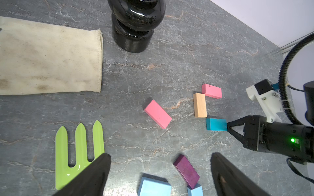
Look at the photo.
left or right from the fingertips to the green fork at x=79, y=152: left
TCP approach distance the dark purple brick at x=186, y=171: 8.1 cm
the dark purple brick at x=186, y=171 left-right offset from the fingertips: right by 6.2 cm
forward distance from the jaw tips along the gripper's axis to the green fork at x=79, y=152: 6.4 cm
